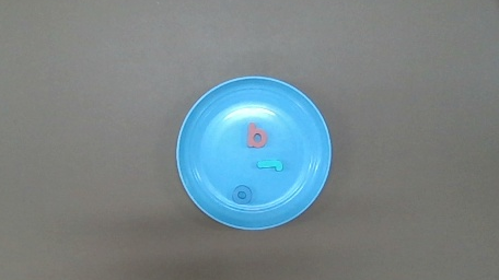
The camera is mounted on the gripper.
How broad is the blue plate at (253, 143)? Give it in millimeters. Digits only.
197
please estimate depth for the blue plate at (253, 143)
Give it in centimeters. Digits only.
55.9
